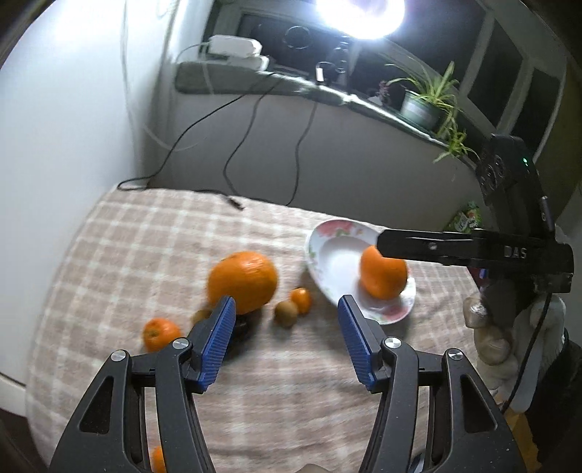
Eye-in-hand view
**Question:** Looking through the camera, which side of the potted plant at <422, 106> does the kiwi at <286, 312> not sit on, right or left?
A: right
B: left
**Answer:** A

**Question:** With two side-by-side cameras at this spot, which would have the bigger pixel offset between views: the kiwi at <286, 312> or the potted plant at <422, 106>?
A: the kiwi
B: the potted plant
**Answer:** A

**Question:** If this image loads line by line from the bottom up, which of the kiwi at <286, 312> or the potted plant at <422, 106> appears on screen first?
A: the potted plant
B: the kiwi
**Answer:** B

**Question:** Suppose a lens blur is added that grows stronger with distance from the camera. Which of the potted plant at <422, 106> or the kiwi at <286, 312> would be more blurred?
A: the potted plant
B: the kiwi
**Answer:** A

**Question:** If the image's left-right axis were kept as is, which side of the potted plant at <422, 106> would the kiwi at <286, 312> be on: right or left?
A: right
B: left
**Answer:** B

